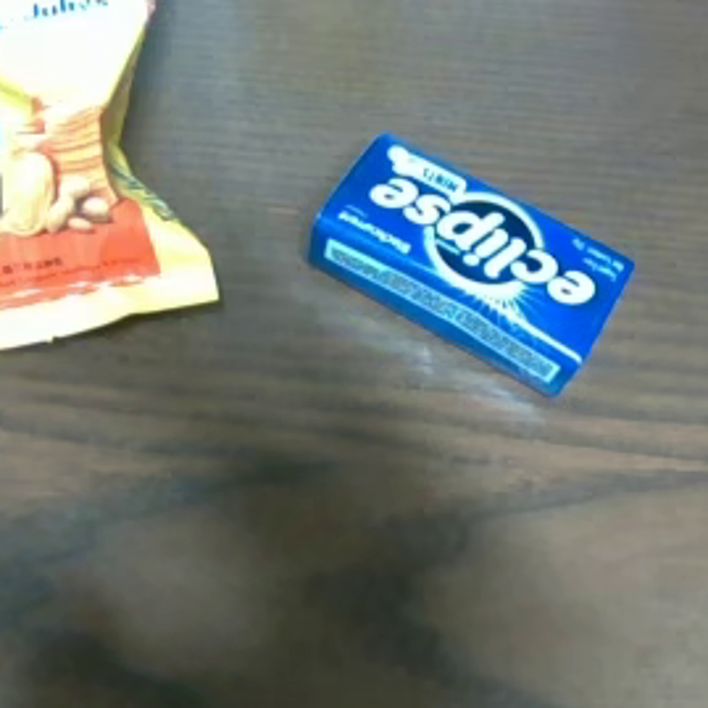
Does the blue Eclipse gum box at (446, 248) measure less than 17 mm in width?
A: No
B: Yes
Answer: A
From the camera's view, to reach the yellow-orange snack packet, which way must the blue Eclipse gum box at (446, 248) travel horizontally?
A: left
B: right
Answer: A
